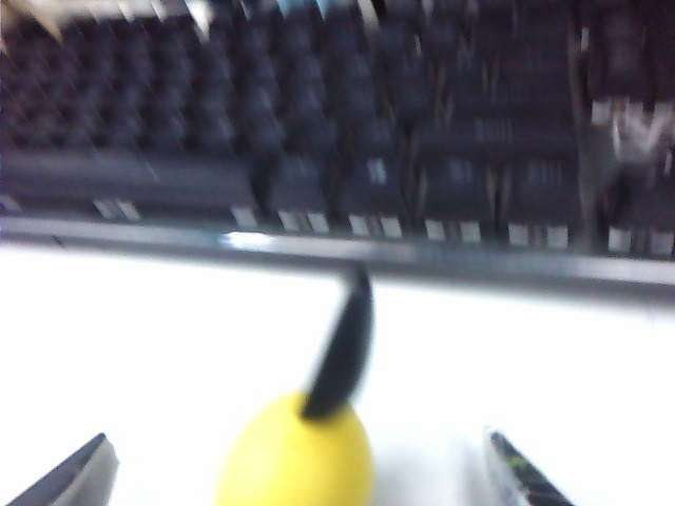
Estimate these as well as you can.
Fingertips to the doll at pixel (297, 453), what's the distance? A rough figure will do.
2 cm

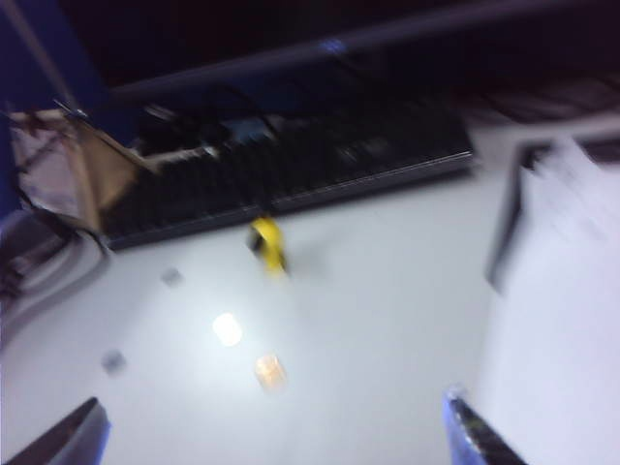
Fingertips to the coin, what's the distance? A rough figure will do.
24 cm

